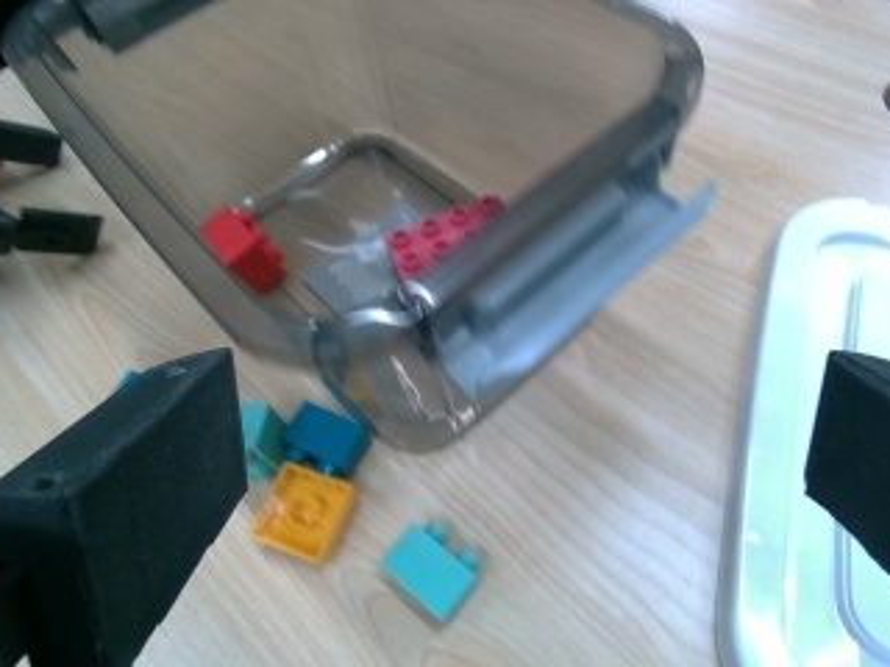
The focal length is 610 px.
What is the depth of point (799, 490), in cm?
22.4
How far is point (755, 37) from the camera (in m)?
0.38
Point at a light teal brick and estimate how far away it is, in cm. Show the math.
Position in the image: (435, 571)
Edge pixels: (398, 538), (466, 595)
Size in the image = sqrt((466 - 398)^2 + (595 - 538)^2) = 89 px
True size ≈ 3.2 cm
Depth = focal length * true size / size in the image = 610 * 3.2 / 89 = 21.9 cm
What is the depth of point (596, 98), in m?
0.23
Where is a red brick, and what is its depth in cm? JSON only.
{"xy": [246, 248], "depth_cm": 28.6}
